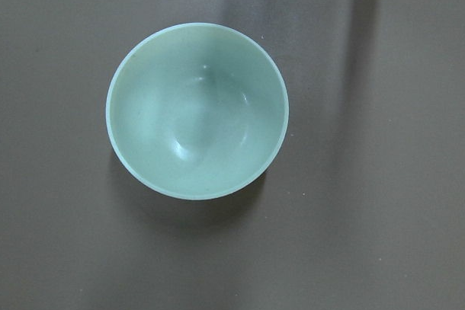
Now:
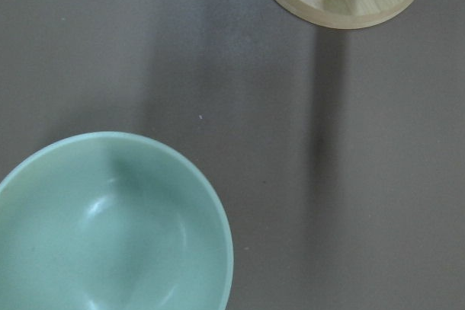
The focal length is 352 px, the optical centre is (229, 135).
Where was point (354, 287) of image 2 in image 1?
[373, 172]
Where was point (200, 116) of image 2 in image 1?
[262, 37]
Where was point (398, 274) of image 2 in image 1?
[409, 166]
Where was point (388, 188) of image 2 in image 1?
[405, 101]
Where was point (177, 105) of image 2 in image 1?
[245, 27]
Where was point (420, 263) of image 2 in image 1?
[428, 160]
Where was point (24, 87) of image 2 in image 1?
[133, 7]
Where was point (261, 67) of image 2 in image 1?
[311, 4]
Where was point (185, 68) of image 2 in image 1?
[253, 1]
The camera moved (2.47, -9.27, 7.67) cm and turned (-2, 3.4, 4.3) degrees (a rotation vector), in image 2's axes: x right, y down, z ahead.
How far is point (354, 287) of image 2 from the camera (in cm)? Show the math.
In image 1: (373, 172)
Lens distortion: small
With the camera's turn undone = (373, 172) rotated by (2, -3.4, -4.3) degrees = (351, 149)
Disparity in y = 149 − 287 = -138 px
Pixels from centre = 149 − 135 = 14 px
Depth = (focal length × move down − pixels from centre × move ahead) ÷ disparity = (352 × (-9.27) − 14 × 7.67) ÷ (-138) = (-3263.04 − 107.38) ÷ (-138) = -3370.42 ÷ (-138) = 24.4 cm
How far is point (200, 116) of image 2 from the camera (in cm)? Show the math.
In image 1: (262, 37)
Lens distortion: small
With the camera's turn undone = (262, 37) rotated by (2, -3.4, -4.3) degrees = (233, 23)
Disparity in y = 23 − 116 = -93 px
Pixels from centre = 23 − 135 = -112 px
Depth = (focal length × move down − pixels from centre × move ahead) ÷ disparity = (352 × (-9.27) − (-112) × 7.67) ÷ (-93) = (-3263.04 − (-859.04)) ÷ (-93) = -2404 ÷ (-93) = 25.8 cm
